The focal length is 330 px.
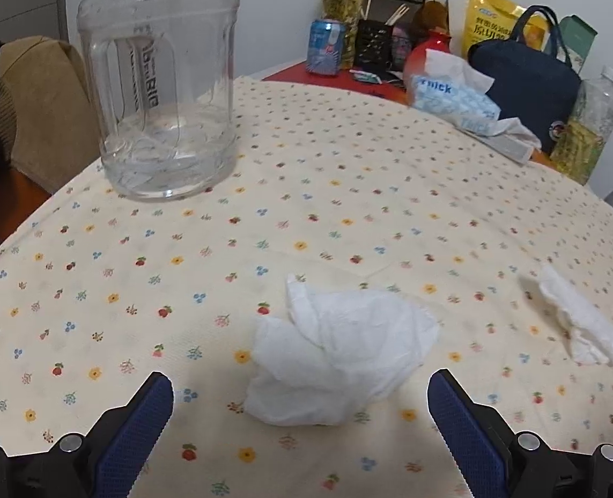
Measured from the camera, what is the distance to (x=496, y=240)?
0.834ft

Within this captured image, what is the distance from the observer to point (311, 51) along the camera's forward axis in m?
0.542

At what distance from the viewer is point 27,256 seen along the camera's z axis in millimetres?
183

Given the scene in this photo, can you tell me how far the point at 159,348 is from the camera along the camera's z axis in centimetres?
15.4

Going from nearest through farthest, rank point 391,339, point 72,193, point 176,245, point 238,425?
point 238,425
point 391,339
point 176,245
point 72,193

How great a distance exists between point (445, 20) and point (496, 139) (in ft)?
1.429

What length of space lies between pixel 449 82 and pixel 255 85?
303 mm

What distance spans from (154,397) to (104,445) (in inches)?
1.25

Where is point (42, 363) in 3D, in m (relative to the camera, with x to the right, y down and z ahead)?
(-0.149, 0.059, 0.132)

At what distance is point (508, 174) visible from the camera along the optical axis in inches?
14.43

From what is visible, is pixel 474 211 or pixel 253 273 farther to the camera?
pixel 474 211

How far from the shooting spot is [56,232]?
0.205 m

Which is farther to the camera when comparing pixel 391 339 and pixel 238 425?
pixel 391 339

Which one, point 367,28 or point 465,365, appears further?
point 367,28

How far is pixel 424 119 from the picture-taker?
0.429m

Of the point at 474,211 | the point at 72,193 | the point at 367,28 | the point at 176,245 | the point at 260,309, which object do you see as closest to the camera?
the point at 260,309

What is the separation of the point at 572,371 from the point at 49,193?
58.1 centimetres

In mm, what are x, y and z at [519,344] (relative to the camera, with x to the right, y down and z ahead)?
(142, 59, 178)

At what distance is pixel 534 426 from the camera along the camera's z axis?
0.450 feet

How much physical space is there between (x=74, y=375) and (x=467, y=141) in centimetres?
49.8

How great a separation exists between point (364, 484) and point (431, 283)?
0.135 meters

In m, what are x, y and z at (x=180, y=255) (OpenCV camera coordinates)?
(-0.081, 0.003, 0.202)

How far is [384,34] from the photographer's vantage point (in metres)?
0.624
